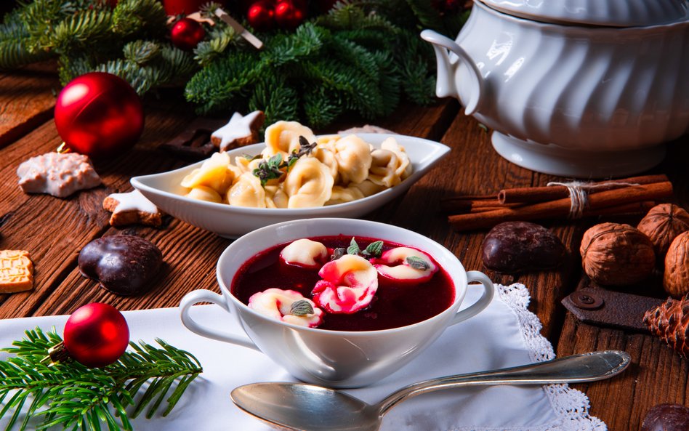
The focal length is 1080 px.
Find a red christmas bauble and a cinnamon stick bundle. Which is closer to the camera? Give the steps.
Red christmas bauble: pixel (99, 115), depth ≈ 80.3 cm
Cinnamon stick bundle: pixel (564, 207), depth ≈ 72.7 cm
Comparison: 72.7 < 80.3
Closer to the camera: cinnamon stick bundle
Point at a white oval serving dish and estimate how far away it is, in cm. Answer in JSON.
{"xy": [270, 216], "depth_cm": 68.1}
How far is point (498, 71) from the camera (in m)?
0.762
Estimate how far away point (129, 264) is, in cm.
65.4
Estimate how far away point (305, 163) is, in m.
0.698
